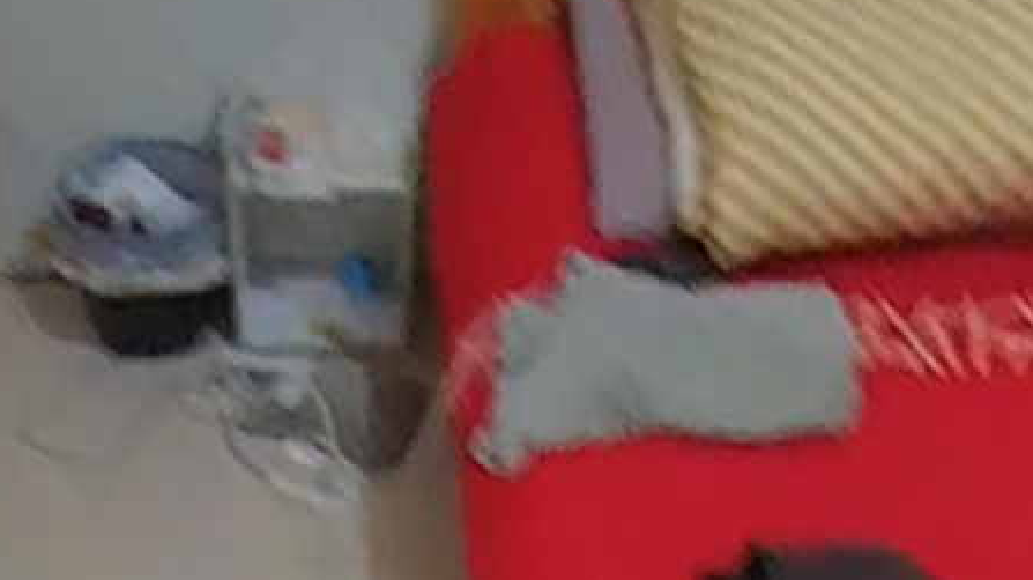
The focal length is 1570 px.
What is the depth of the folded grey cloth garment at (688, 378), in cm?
172.1
